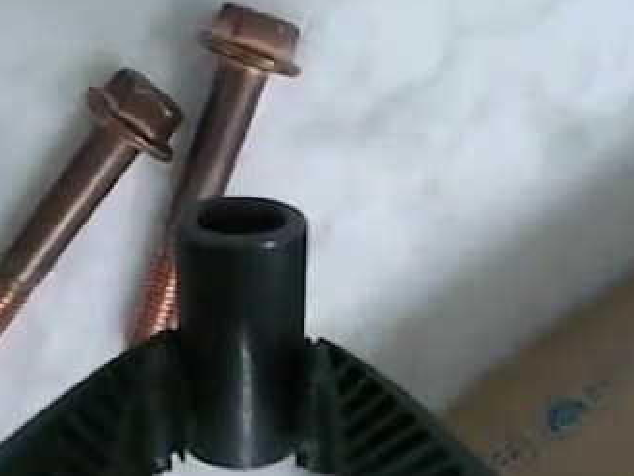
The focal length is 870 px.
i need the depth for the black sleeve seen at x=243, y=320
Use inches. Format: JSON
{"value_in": 4.7}
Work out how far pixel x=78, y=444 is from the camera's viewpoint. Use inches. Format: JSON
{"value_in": 4.1}
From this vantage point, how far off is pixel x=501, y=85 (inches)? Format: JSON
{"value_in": 7.4}
